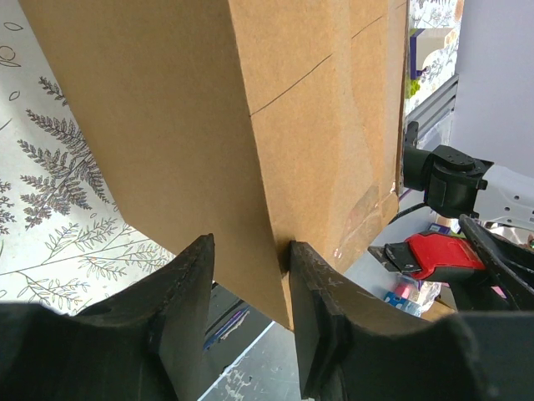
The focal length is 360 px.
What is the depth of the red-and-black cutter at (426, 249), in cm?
23.2
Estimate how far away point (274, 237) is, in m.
0.134
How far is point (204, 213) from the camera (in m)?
0.161
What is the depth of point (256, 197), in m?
0.128
